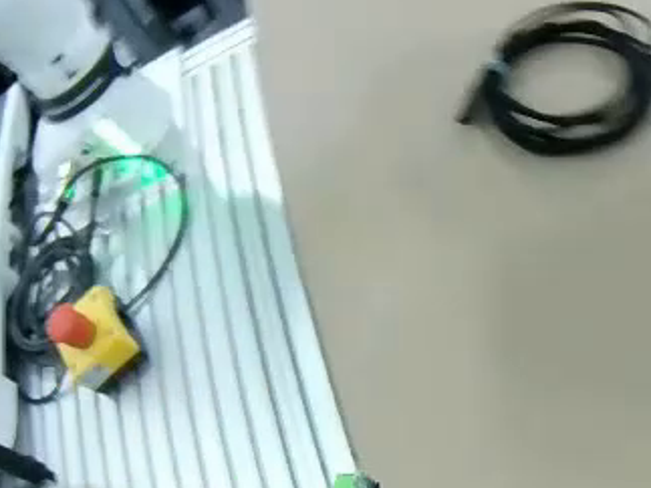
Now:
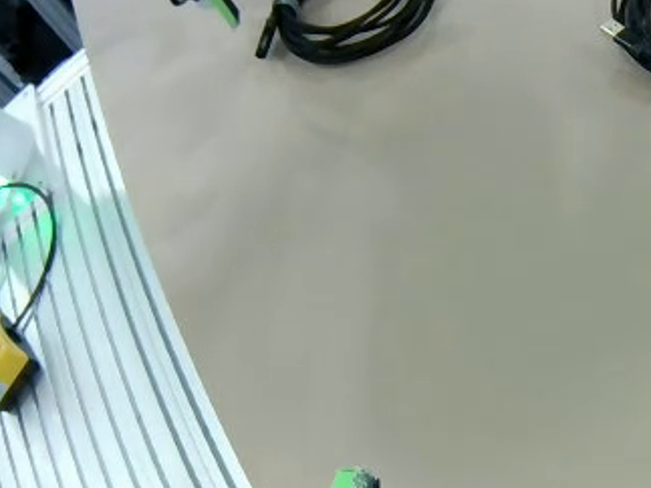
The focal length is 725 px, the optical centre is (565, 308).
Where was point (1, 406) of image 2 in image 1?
[100, 388]
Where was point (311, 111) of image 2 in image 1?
[508, 196]
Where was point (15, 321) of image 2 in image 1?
[127, 302]
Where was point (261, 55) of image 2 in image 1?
[462, 120]
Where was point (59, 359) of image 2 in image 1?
[170, 350]
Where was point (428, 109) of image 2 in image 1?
[634, 228]
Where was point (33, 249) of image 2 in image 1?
[156, 229]
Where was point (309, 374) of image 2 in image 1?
[477, 481]
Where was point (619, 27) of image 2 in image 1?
out of view
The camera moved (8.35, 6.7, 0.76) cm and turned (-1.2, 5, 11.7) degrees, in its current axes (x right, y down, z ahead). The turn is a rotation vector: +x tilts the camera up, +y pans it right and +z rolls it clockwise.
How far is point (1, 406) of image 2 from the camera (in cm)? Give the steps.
Same point in image 1: (100, 388)
Lens distortion: too large to triangulate
Depth ≈ 59.3 cm
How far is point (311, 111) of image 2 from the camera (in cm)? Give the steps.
Same point in image 1: (508, 196)
Lens distortion: too large to triangulate
Depth ≈ 48.7 cm
